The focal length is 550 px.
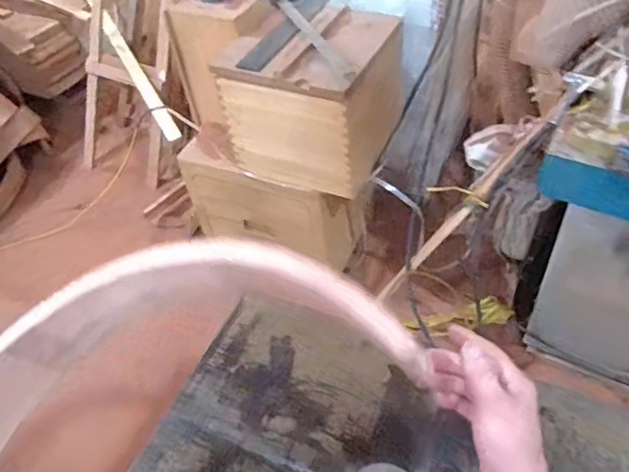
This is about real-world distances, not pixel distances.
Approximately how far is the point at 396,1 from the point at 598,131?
2.599 ft

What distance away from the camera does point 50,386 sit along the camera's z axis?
23.80 inches

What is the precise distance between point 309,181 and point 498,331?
75.2 cm

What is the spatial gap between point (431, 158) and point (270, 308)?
1.257 meters

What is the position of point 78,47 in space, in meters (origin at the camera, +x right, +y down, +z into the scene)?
(-1.086, -0.869, 2.615)

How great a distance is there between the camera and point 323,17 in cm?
137.9

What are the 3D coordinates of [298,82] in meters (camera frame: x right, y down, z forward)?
(-0.032, -0.333, 1.201)

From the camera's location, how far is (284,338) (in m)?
0.828

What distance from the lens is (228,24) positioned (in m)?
1.383

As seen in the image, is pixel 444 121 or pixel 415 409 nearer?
pixel 415 409

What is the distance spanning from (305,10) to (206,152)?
46.5cm

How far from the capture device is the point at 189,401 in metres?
0.768

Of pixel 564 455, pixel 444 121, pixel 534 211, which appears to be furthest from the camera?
pixel 444 121

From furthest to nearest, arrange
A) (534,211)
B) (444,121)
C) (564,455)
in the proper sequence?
1. (444,121)
2. (534,211)
3. (564,455)

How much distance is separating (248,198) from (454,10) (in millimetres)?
767

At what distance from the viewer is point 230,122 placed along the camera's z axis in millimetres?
1381

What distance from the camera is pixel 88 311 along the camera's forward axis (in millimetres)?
568

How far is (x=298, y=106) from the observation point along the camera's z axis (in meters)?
1.336

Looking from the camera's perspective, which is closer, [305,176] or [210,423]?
[210,423]

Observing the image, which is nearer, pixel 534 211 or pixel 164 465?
pixel 164 465

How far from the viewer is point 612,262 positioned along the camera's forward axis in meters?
1.276

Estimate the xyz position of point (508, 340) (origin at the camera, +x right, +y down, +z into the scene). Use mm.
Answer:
(598, 322, 1640)

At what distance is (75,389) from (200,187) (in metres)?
0.675
